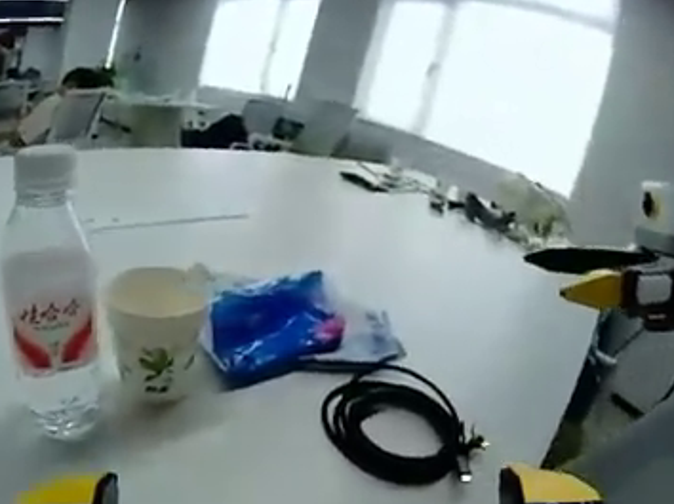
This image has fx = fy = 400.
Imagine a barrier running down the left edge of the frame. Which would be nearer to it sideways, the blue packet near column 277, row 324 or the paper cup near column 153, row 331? The paper cup
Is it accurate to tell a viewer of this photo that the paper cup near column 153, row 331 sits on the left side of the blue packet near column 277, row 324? Yes
